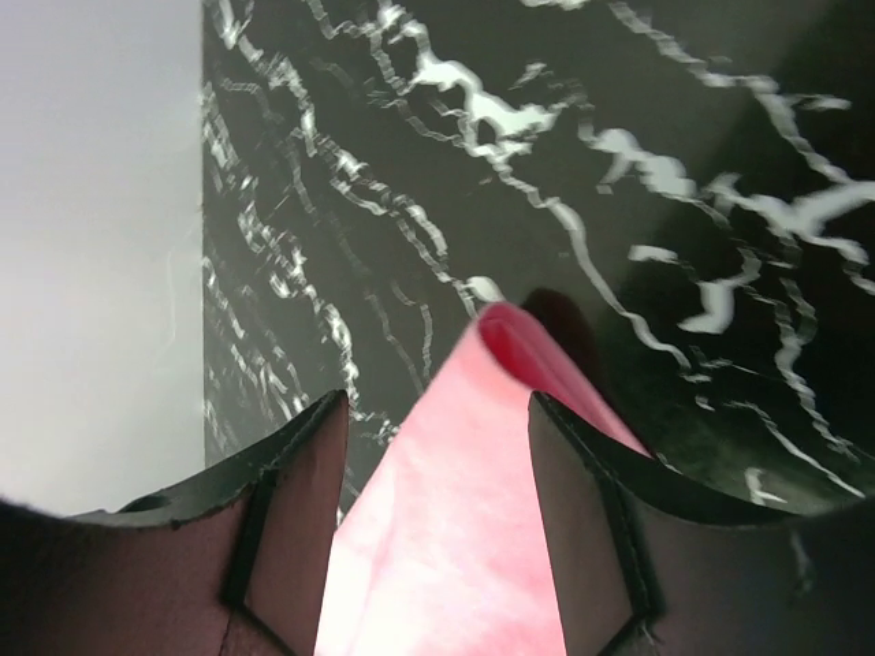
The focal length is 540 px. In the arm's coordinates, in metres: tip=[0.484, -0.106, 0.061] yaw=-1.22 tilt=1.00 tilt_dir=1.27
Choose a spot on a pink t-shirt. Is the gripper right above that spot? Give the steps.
Pink t-shirt: at (439, 567)
Going straight down, the gripper lands at: (529, 369)
Gap right in the picture ≈ -0.067 m
Gap up in the picture ≈ -0.135 m
Picture right, in the arm's axes = (cos(yaw), sin(yaw)) = (cos(-1.22), sin(-1.22)) = (0.344, -0.939)
Picture up, in the arm's axes = (-sin(yaw), cos(yaw)) = (0.939, 0.344)
Move = gap right * picture right + gap up * picture up = -0.067 * (0.344, -0.939) + (-0.135) * (0.939, 0.344) = (-0.150, 0.016) m
Target = tip + move = (0.484, -0.106) + (-0.150, 0.016) = (0.334, -0.090) m
Length of the move = sqrt((-0.150)^2 + 0.016^2) = 0.151 m
Lined up (within 0.02 m)? 0.151 >= 0.02, so no
